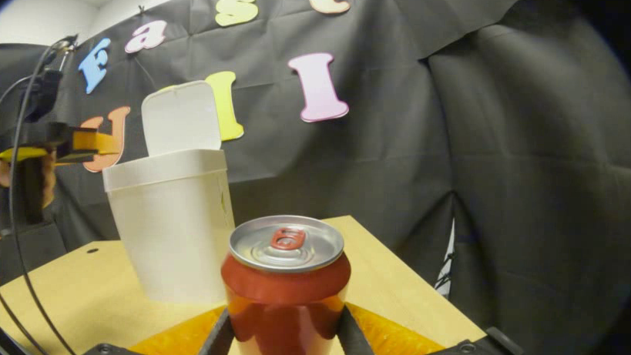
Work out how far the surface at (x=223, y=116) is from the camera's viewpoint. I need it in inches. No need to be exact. 32 in
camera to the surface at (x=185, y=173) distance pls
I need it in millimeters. 328 mm
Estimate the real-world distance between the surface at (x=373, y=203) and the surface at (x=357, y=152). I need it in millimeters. 209 mm
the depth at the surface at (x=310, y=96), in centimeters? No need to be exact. 80 cm
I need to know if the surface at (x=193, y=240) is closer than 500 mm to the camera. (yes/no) Yes
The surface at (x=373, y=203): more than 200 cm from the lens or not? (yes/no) No
